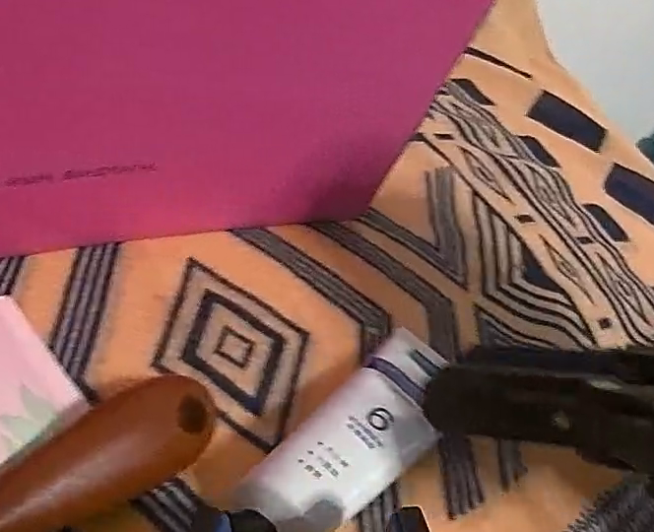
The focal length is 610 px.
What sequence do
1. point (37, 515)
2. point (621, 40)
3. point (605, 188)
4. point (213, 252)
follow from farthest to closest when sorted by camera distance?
point (621, 40)
point (605, 188)
point (213, 252)
point (37, 515)

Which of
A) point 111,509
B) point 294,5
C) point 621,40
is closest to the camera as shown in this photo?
point 111,509

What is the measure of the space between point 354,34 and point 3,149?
0.101m

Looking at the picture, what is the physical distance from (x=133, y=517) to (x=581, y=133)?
1.316ft

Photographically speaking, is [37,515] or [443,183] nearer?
[37,515]

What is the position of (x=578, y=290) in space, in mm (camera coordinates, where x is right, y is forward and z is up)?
(116, 264, -8)

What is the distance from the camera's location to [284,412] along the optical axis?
0.542 ft

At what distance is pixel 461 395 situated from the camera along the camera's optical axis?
0.501ft

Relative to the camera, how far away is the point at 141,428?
12.8 cm

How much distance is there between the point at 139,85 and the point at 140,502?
105mm

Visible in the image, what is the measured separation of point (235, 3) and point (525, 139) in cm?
27.7

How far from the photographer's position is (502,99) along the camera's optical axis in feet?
1.348

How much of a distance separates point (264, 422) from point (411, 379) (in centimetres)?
4.4

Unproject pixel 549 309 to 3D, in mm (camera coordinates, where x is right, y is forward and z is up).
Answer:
(94, 246, -16)

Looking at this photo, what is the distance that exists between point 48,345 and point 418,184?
0.604 ft

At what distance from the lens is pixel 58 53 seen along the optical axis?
12.8 centimetres

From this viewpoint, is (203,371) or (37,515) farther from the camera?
(203,371)

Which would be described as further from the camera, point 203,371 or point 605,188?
point 605,188

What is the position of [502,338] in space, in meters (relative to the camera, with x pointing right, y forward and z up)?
(0.067, 0.225, -0.026)

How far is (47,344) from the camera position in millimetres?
153

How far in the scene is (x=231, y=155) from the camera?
18.5cm

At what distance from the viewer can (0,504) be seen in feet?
0.338

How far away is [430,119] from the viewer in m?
0.336
